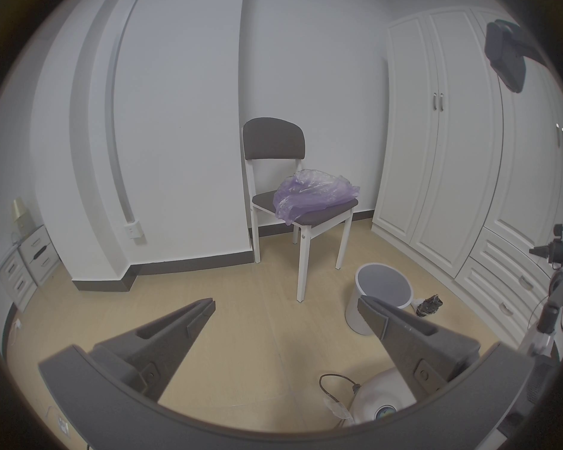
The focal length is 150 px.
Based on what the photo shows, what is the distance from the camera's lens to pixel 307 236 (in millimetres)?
524

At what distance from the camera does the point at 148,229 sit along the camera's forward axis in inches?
26.81

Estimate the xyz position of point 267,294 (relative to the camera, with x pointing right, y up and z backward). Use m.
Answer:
(-0.072, -0.346, -0.726)

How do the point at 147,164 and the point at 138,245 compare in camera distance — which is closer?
the point at 147,164

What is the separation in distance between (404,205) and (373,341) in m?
0.910

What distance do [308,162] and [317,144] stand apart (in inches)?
5.88

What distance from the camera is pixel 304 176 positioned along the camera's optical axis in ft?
2.209

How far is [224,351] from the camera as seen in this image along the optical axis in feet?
1.545

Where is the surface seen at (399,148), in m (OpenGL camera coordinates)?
(0.836, 0.539, -0.863)

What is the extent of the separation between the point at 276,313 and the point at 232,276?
0.338 meters

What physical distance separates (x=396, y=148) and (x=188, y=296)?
161.2 centimetres

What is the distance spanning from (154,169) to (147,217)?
0.259m

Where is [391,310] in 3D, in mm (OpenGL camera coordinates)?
(56, -44, -62)

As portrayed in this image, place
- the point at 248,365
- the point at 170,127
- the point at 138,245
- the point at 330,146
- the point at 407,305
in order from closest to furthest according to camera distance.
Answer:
the point at 407,305 → the point at 248,365 → the point at 170,127 → the point at 138,245 → the point at 330,146

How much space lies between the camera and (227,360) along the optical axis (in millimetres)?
437

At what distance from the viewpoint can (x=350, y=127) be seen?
1.028m

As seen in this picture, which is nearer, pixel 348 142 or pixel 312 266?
pixel 312 266

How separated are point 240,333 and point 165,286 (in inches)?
20.86

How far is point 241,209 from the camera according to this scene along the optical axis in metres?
0.790

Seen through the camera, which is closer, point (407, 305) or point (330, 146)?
point (407, 305)

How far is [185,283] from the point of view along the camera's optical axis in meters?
0.754

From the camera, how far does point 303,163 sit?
1060 millimetres

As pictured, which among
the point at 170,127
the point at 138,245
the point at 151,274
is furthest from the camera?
the point at 151,274
